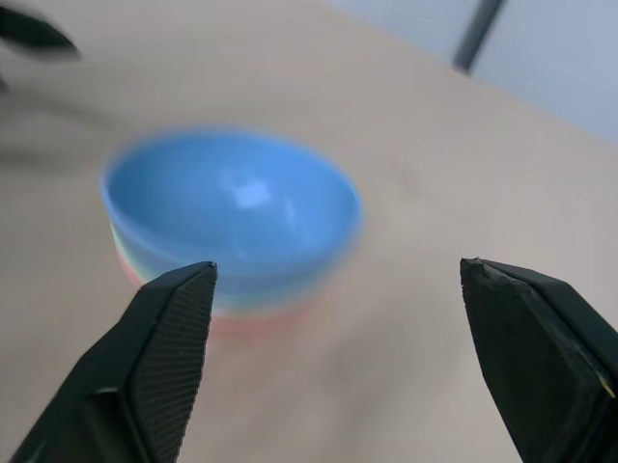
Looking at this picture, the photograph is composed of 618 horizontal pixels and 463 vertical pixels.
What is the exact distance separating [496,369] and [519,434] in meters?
0.013

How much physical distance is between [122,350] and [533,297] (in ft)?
0.243

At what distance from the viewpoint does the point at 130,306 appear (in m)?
0.072

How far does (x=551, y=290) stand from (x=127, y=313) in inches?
3.14

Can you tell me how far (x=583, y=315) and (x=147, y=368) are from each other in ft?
0.245

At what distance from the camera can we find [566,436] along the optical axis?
0.200 feet

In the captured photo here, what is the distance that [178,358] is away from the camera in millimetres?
74

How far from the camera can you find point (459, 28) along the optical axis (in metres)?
0.782

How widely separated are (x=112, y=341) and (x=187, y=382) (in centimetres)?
2.2

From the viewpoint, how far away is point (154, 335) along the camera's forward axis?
0.065 m

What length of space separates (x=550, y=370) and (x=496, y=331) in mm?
18

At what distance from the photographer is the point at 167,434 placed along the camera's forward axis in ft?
0.224

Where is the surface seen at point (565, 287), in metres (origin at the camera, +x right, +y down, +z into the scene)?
(0.050, 0.011, 0.073)

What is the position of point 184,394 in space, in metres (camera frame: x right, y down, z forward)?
(-0.025, 0.034, 0.078)

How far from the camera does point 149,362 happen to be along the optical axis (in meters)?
0.062

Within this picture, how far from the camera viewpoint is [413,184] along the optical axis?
396 mm

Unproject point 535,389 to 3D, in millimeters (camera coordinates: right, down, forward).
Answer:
(42, 29, 68)

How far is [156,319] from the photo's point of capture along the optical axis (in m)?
0.068
